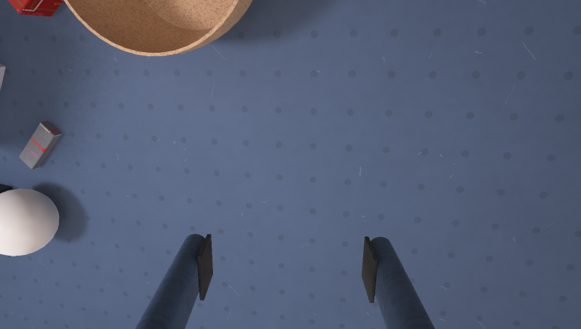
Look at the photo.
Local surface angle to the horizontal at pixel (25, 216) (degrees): 63 deg
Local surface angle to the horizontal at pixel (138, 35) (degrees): 77 deg
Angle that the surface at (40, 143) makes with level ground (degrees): 0 deg
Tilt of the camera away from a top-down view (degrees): 22 deg
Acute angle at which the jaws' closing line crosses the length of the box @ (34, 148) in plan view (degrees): 47 deg
